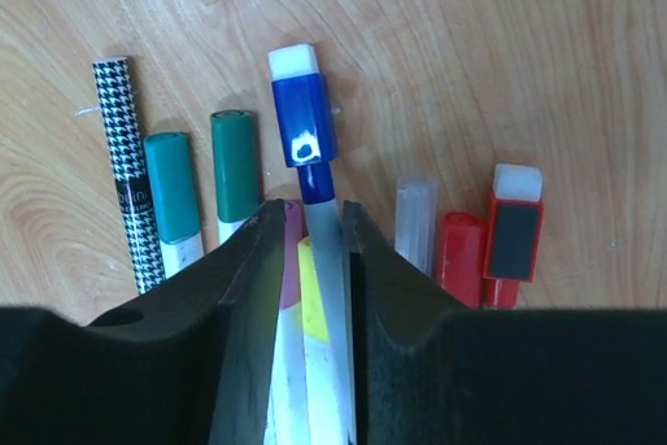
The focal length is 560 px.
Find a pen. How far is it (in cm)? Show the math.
Pixel: (166, 144)
Edge pixels: (154, 206), (197, 199)
Span in the image = √((197 - 154)² + (206 - 199)²) = 44 px
True span ≈ 1.2 cm
Depth = focal length · true span / span in the image = 560 · 1.2 / 44 = 15.3 cm
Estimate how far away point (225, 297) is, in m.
0.08
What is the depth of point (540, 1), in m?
0.14
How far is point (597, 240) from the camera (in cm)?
15.6
